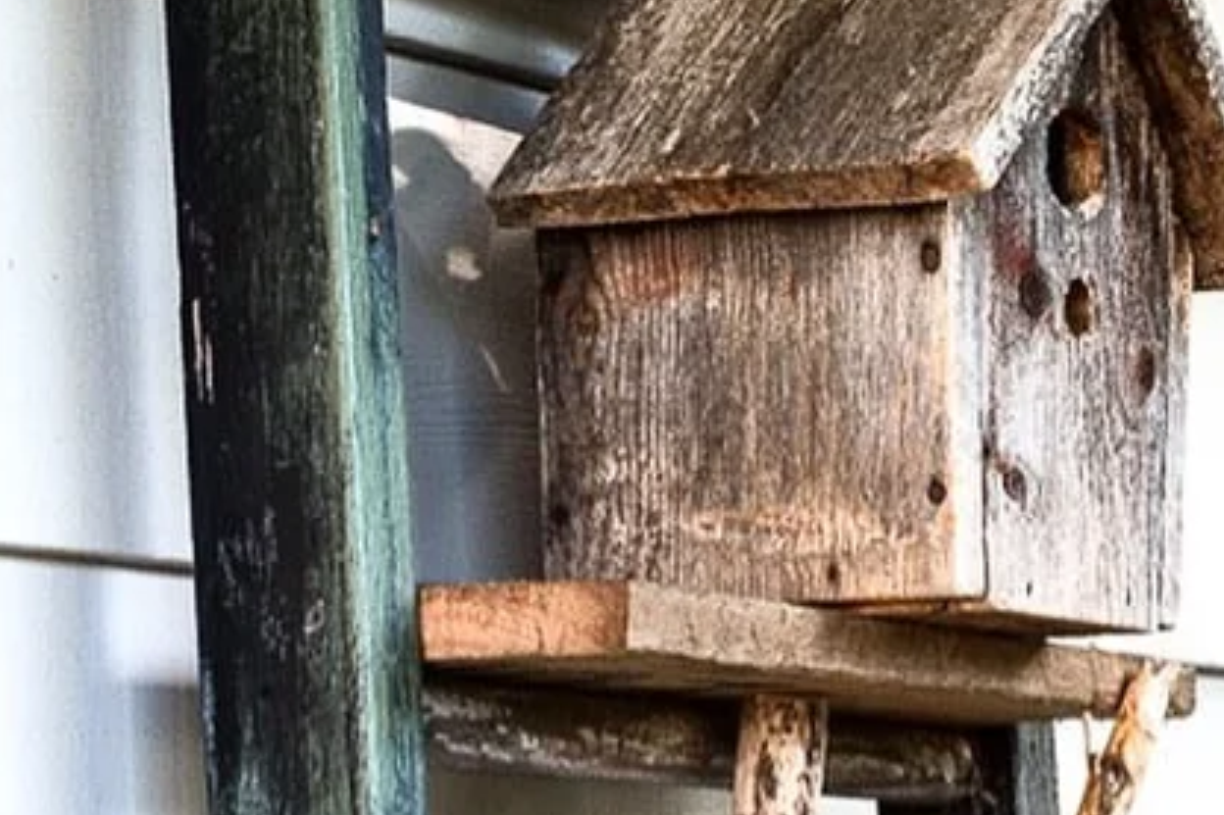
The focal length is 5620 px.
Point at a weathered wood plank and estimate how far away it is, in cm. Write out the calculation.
Location: (766, 654)
Opposite edges: (419, 619), (1190, 695)
Size in pixels = sqrt((1190 - 419)**2 + (695 - 619)**2) = 775 px
Real size ~ 25.2 cm
Distance from the camera = focal length * real size / size in pixels = 5620 * 25.2 / 775 = 182.7 cm
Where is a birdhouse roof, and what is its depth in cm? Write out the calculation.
Location: (892, 51)
Opposite edges: (551, 98), (1204, 22)
Size in pixels = sqrt((1204 - 551)**2 + (98 - 22)**2) = 657 px
Real size ~ 22.4 cm
Distance from the camera = focal length * real size / size in pixels = 5620 * 22.4 / 657 = 191.6 cm
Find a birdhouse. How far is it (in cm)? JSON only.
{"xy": [892, 248], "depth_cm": 187.2}
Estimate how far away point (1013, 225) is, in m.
1.921
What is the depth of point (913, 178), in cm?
184.7
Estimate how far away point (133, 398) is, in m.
1.846
